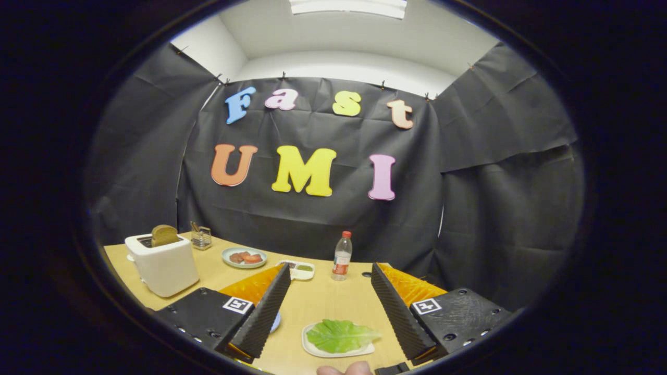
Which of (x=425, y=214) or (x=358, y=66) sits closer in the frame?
(x=425, y=214)

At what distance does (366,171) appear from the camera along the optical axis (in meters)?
0.98

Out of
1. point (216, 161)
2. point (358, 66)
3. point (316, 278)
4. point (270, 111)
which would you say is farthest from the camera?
point (358, 66)

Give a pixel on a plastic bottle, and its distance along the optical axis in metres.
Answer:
[342, 257], 0.568 metres

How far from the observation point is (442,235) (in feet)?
2.82

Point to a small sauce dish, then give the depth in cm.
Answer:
(300, 269), 60.8 cm

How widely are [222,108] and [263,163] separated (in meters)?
0.70

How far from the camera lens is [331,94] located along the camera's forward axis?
1.00m

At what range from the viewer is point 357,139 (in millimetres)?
1002

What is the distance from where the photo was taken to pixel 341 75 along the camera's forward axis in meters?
1.03

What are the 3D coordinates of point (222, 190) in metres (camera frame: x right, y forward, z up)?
(-0.729, 0.872, 0.000)

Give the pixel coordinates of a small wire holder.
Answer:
(201,237)

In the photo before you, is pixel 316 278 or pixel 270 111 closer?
pixel 316 278

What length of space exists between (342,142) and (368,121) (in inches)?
10.37

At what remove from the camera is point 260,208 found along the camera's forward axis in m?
0.90

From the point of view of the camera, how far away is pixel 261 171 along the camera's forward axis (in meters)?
0.93

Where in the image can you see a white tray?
[313,347]

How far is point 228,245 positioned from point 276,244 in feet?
0.96

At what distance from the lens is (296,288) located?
464 millimetres

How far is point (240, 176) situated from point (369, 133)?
0.87 meters

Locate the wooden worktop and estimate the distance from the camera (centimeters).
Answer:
(318, 304), 38.1 centimeters

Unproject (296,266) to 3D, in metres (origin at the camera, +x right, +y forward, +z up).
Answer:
(-0.177, 0.626, -0.370)
